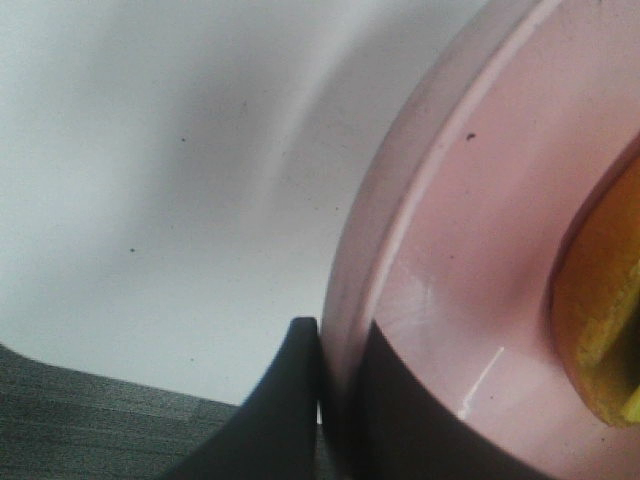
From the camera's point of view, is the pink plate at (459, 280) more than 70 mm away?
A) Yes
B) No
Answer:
A
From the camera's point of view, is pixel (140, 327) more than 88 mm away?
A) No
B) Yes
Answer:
B
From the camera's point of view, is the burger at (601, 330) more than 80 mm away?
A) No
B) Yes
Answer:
B
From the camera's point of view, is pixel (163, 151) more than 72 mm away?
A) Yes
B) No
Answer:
A
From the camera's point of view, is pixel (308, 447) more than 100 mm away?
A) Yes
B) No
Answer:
B
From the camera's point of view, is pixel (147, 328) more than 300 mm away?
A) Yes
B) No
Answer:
B
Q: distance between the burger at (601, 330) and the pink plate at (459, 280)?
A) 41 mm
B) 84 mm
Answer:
A
